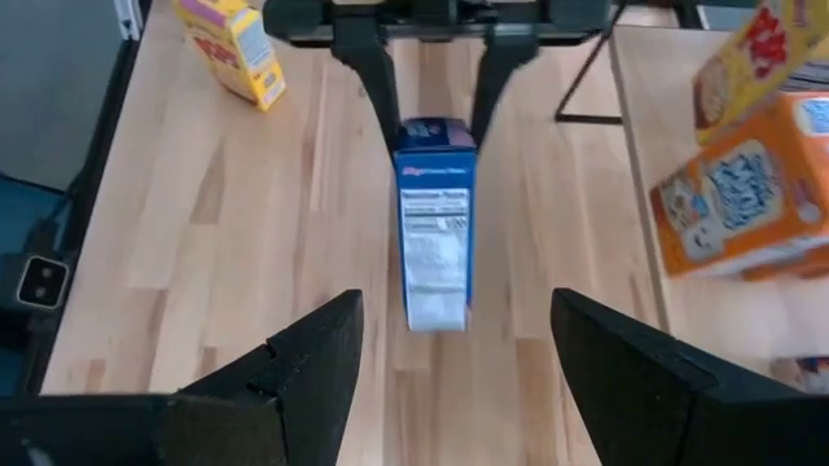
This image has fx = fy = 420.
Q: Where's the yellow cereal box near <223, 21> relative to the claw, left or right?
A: left
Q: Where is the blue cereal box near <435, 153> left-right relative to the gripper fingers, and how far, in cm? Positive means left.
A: +0.4
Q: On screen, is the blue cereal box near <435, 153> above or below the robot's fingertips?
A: above
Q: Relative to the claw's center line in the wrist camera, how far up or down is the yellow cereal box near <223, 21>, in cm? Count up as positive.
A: +10.4
